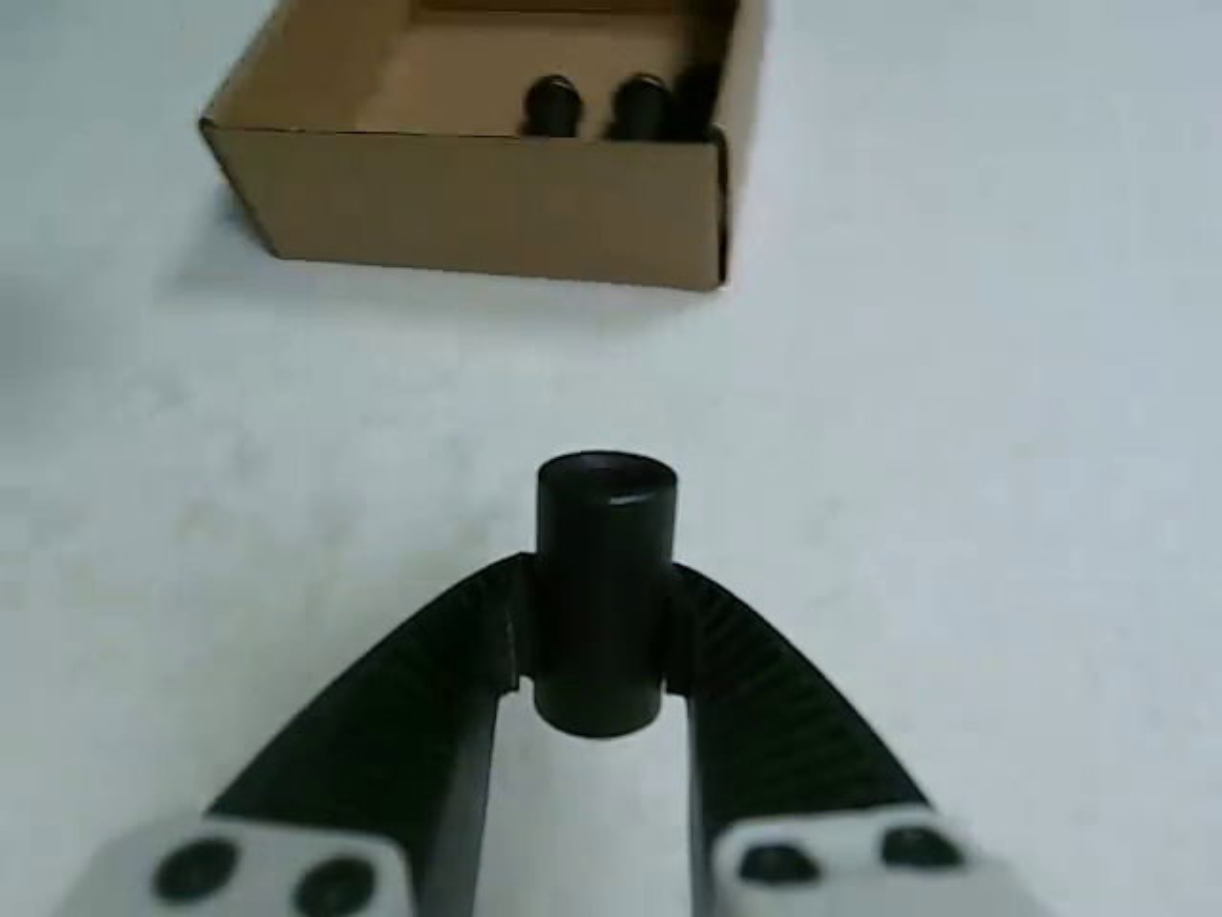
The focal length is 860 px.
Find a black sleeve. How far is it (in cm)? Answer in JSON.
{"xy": [608, 516], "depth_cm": 11.5}
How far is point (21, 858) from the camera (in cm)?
17.8
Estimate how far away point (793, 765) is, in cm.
8.8
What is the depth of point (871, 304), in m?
0.254
